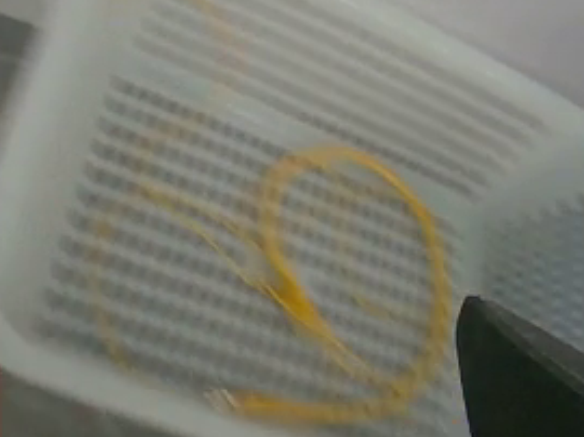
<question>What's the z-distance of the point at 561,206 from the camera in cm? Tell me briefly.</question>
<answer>It's roughly 54.2cm from the lens.</answer>
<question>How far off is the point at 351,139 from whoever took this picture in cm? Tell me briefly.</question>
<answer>Somewhere near 56.2cm.</answer>
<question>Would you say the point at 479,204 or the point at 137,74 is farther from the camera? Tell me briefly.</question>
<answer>The point at 479,204 sits farther back.</answer>
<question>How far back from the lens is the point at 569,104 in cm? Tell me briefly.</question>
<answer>It's roughly 54.8cm from the lens.</answer>
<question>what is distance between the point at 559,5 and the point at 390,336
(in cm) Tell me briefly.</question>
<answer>Best guess: 22.0cm.</answer>
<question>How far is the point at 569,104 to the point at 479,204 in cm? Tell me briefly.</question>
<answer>Around 8.7cm.</answer>
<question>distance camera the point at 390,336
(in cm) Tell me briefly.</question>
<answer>Maybe 52.9cm.</answer>
